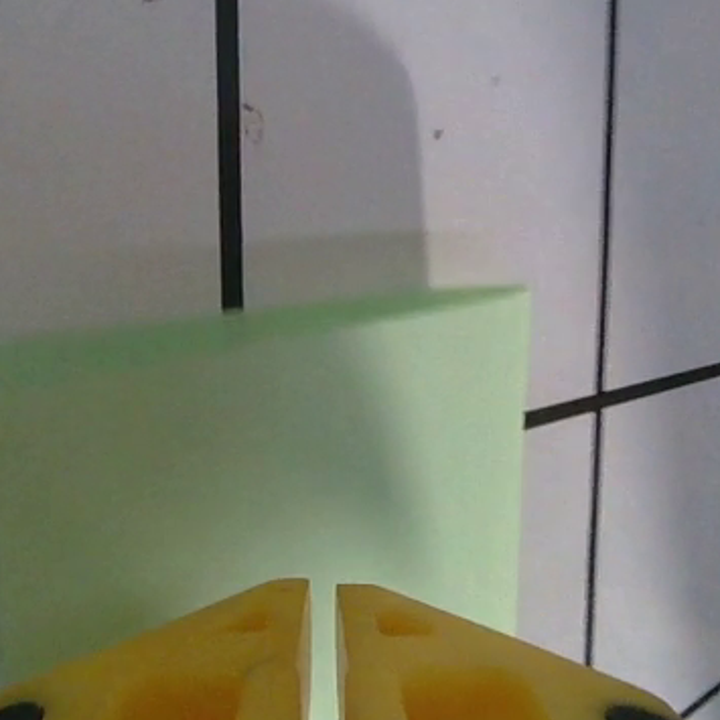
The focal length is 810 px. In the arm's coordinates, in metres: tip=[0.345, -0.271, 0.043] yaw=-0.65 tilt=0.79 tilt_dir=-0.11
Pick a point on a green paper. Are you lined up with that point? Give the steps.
Green paper: at (179, 465)
Where the gripper would land if it went straight down: (226, 572)
Offset right in the image ≈ -0.007 m
Offset up in the image ≈ 0.016 m
Image right, in the arm's axes = (cos(yaw), sin(yaw)) = (cos(-0.65), sin(-0.65)) = (0.796, -0.605)
Image up, in the arm's axes = (-sin(yaw), cos(yaw)) = (0.605, 0.796)
Move = offset right * image right + offset up * image up = -0.007 * (0.796, -0.605) + 0.016 * (0.605, 0.796) = (0.004, 0.017) m
Goal = tip + move = (0.345, -0.271) + (0.004, 0.017) = (0.349, -0.254) m
Distance to move = sqrt(0.004^2 + 0.017^2) = 0.017 m
Lined up (within 0.02 m)? 0.017 < 0.02, so yes
